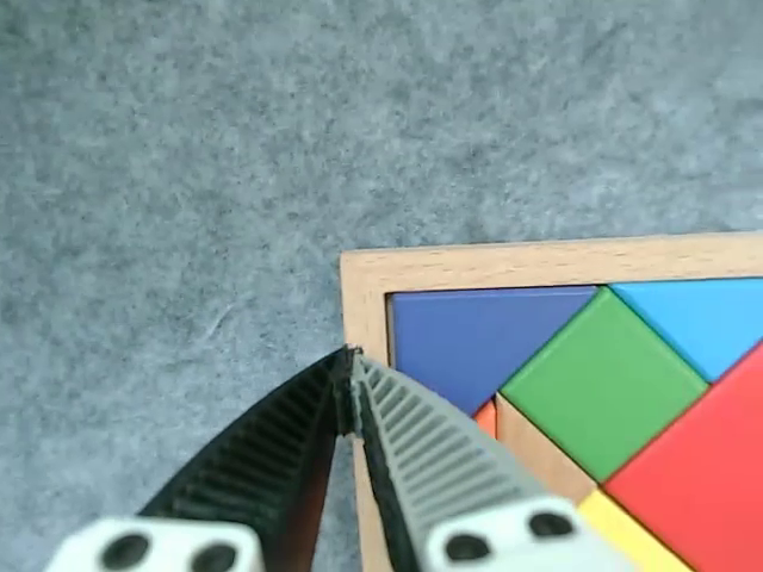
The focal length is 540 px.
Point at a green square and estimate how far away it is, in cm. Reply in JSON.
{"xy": [605, 386], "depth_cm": 13.0}
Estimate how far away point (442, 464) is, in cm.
9.0
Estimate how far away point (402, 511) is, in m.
0.082
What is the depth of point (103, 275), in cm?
14.4
